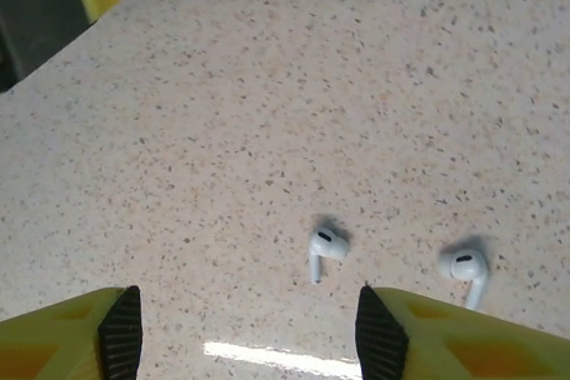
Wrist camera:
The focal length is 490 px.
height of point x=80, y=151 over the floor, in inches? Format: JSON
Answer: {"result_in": 0.0}
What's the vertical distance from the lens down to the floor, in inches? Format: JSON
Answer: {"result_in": 10.8}
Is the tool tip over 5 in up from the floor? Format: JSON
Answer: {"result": true}
